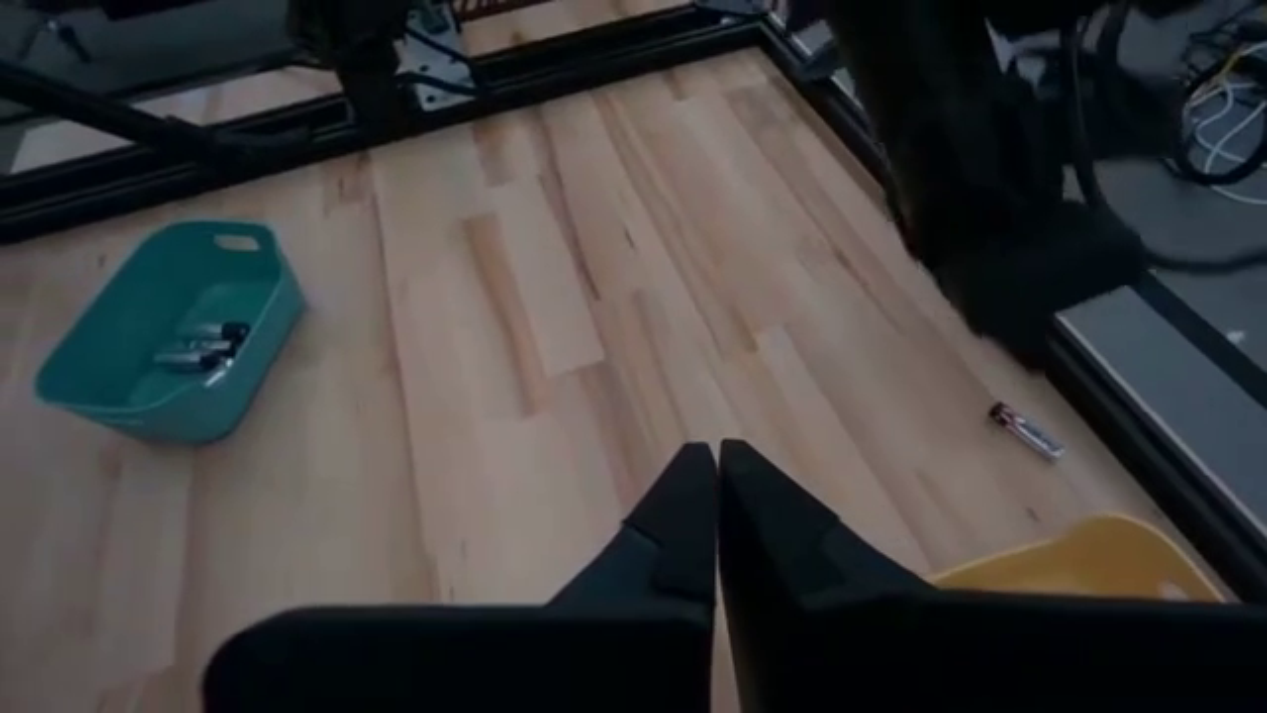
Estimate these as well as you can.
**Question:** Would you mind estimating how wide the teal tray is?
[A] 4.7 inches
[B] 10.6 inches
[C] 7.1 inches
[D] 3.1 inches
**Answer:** A

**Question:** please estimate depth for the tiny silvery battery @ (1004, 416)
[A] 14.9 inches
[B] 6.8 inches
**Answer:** A

